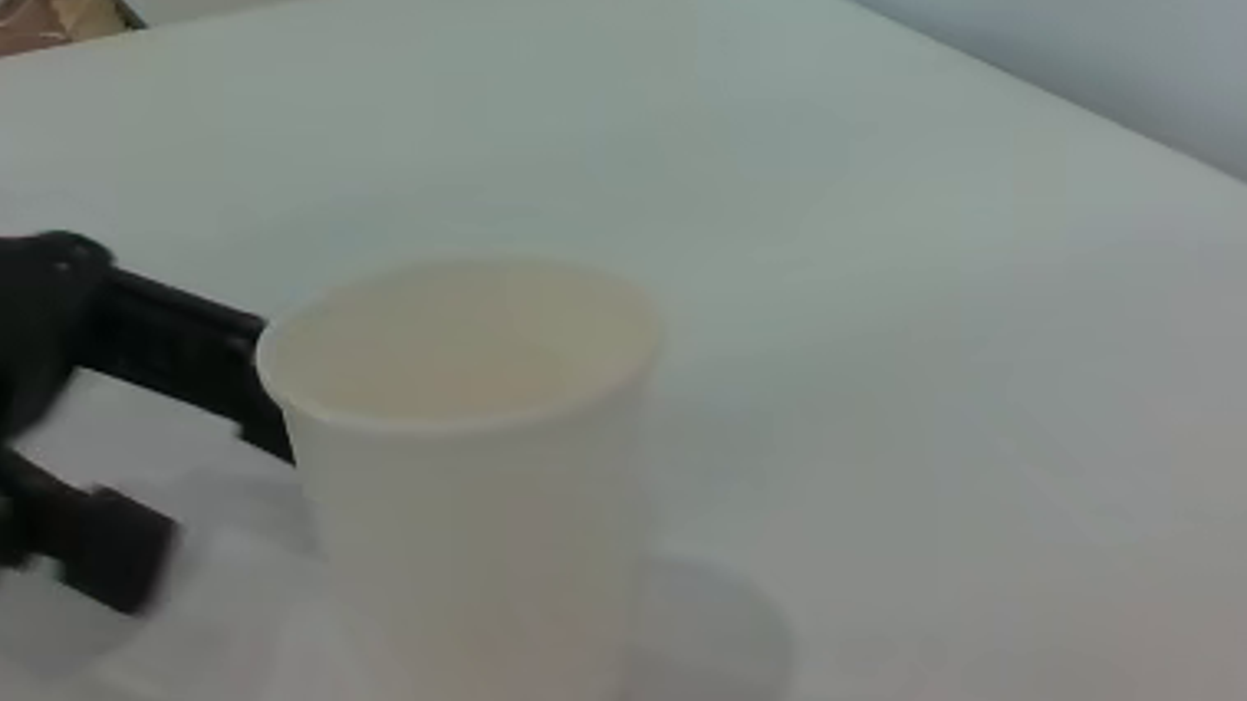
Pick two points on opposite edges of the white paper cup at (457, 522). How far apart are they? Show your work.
True size ≈ 5.7 cm
Edge pixels: (332, 564), (641, 461)
Size in pixels = √((641 − 332)² + (564 − 461)²) = 326 px
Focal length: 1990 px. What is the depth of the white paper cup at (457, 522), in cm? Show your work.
Distance = focal length × true size ÷ size in pixels = 1990 × 5.7 ÷ 326 = 34.8 cm
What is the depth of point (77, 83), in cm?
70.9
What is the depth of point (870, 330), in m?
0.515
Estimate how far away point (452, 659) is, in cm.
35.2
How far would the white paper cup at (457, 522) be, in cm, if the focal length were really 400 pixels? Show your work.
Distance = focal length × true size ÷ size in pixels = 400 × 5.7 ÷ 326 = 7.0 cm
